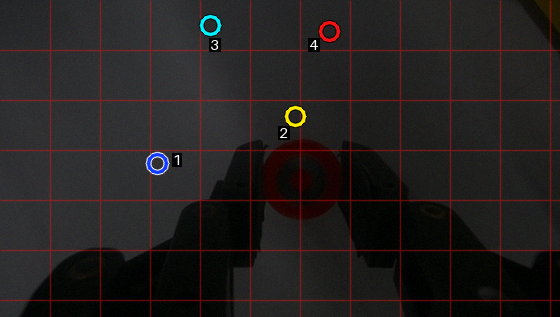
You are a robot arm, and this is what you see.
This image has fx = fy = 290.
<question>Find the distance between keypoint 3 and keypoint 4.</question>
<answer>I'd say 6.2 cm.</answer>
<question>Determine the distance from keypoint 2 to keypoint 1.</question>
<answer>Straight line: 7.4 cm.</answer>
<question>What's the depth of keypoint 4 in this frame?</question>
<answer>Its depth is about 14.7 cm.</answer>
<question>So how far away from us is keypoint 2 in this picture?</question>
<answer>The camera is 14.4 cm from keypoint 2.</answer>
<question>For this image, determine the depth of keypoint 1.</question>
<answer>That's 14.6 cm.</answer>
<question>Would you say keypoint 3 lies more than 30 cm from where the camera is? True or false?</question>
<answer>False</answer>
